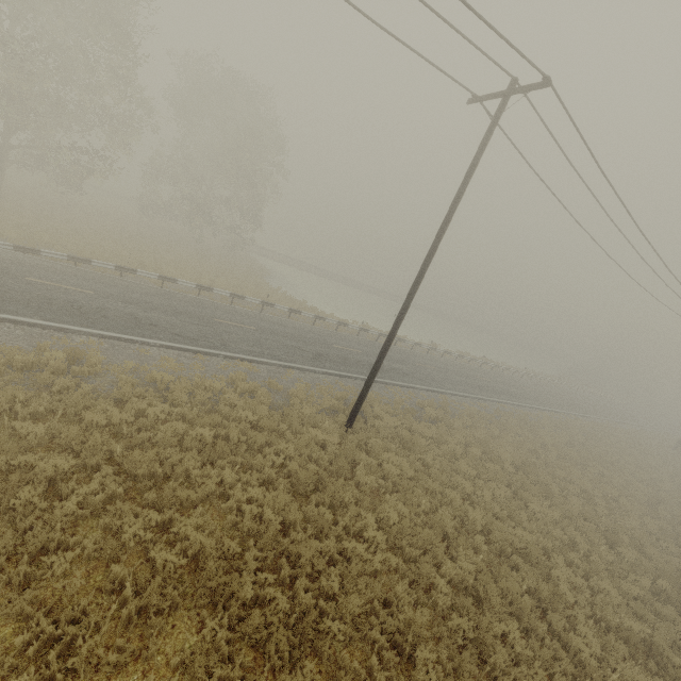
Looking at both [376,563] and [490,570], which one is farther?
[490,570]

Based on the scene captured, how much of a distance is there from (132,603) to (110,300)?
42.6 ft

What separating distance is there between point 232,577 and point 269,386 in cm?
793

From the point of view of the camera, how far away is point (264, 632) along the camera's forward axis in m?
5.52

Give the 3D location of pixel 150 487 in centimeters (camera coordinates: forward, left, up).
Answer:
(755, 421, -327)

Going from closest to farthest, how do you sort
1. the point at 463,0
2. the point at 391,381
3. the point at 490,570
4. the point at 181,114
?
the point at 463,0, the point at 490,570, the point at 391,381, the point at 181,114

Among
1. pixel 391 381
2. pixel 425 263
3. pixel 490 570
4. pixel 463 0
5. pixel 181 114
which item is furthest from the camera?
pixel 181 114

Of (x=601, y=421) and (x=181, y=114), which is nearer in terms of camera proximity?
(x=181, y=114)

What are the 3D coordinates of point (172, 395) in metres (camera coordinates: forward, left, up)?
(10.58, 5.21, -1.70)

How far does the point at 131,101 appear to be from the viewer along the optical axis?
2347 cm

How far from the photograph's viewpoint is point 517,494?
44.5 ft

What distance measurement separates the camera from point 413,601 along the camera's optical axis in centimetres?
727

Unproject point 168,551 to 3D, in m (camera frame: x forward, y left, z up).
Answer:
(6.27, 3.17, -3.89)

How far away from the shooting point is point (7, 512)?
20.0 feet

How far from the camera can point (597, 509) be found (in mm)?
14891

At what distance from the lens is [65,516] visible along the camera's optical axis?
20.5ft

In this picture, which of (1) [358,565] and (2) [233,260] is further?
(2) [233,260]

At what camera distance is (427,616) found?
7148mm

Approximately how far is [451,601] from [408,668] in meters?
2.17
